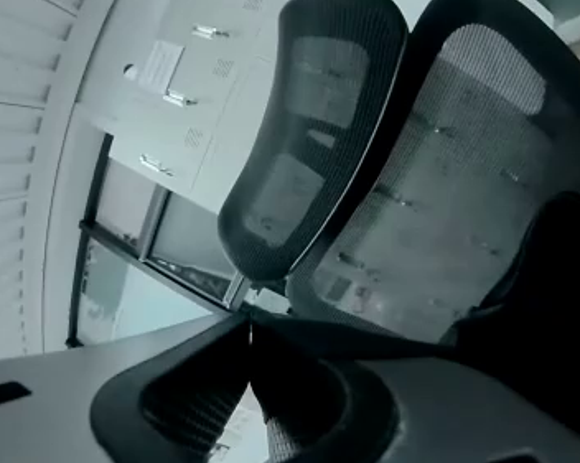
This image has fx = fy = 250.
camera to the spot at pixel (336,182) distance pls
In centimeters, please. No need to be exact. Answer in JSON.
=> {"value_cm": 28}
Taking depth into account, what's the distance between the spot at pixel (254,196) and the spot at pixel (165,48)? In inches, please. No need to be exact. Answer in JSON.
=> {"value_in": 35}
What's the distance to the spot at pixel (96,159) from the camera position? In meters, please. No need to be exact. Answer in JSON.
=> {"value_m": 1.59}
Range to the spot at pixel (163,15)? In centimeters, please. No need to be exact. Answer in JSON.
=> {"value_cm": 71}
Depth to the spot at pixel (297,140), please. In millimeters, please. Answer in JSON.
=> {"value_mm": 295}
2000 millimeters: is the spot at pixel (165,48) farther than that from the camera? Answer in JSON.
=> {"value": false}
